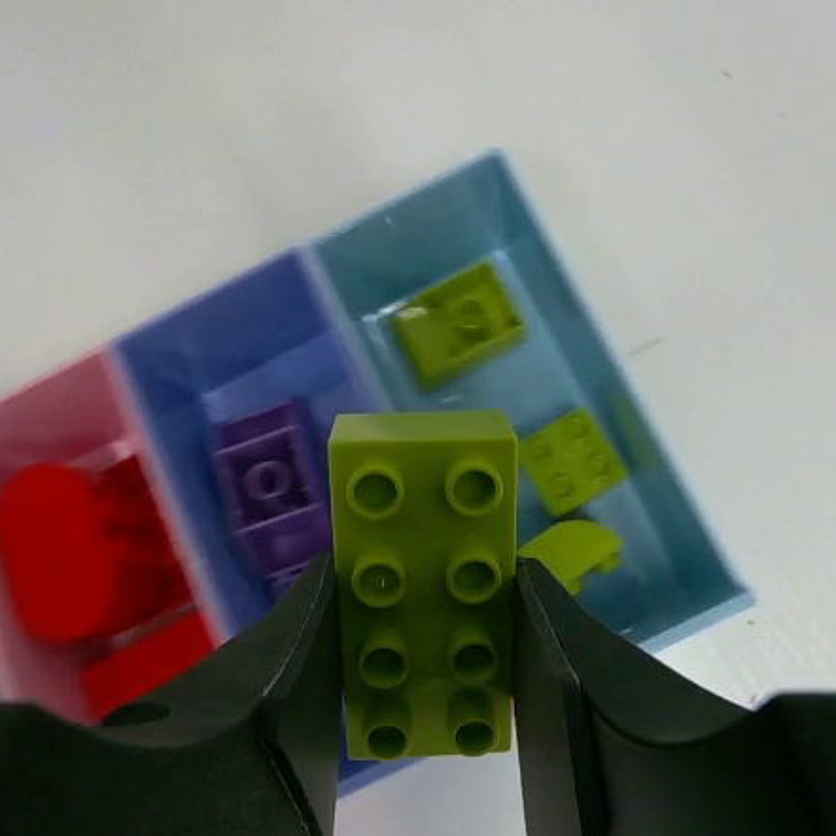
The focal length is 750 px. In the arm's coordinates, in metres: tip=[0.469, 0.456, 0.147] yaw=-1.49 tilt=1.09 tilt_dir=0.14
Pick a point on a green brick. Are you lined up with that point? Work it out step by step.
Green brick: pixel (422, 483)
Where the gripper would land if lowered vertically: (429, 571)
Gap right in the image ≈ 0.003 m
Gap up in the image ≈ 0.013 m
Image right, in the arm's axes = (cos(yaw), sin(yaw)) = (cos(-1.49), sin(-1.49)) = (0.081, -0.997)
Image up, in the arm's axes = (-sin(yaw), cos(yaw)) = (0.997, 0.081)
Move = gap right * image right + gap up * image up = 0.003 * (0.081, -0.997) + 0.013 * (0.997, 0.081) = (0.013, -0.002) m
New position = tip + move = (0.469, 0.456) + (0.013, -0.002) = (0.482, 0.454) m
Length of the move = sqrt(0.013^2 + (-0.002)^2) = 0.013 m
Lined up (within 0.02 m)? 0.013 < 0.02, so yes
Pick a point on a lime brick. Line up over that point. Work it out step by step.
Lime brick: pixel (570, 462)
Where the gripper would land if lowered vertically: (429, 571)
Gap right in the image ≈ 0.037 m
Gap up in the image ≈ 0.050 m
Image right, in the arm's axes = (cos(yaw), sin(yaw)) = (cos(-1.49), sin(-1.49)) = (0.081, -0.997)
Image up, in the arm's axes = (-sin(yaw), cos(yaw)) = (0.997, 0.081)
Move = gap right * image right + gap up * image up = 0.037 * (0.081, -0.997) + 0.050 * (0.997, 0.081) = (0.053, -0.033) m
New position = tip + move = (0.469, 0.456) + (0.053, -0.033) = (0.522, 0.423) m
Length of the move = sqrt(0.053^2 + (-0.033)^2) = 0.062 m
Already lined up (within 0.02 m)? 0.062 >= 0.02, so no
